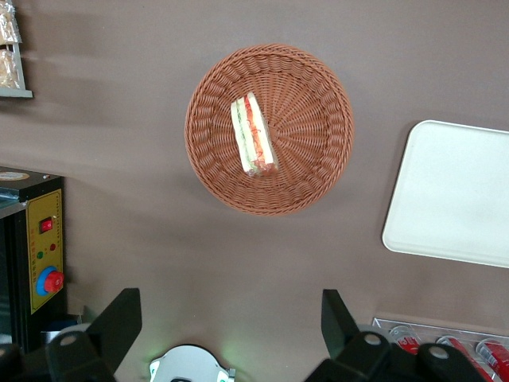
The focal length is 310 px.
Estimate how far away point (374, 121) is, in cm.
57.4
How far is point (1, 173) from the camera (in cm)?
58.7
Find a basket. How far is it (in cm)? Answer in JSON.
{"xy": [314, 128], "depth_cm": 56.8}
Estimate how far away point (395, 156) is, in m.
0.589
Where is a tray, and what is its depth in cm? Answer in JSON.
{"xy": [453, 195], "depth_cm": 60.2}
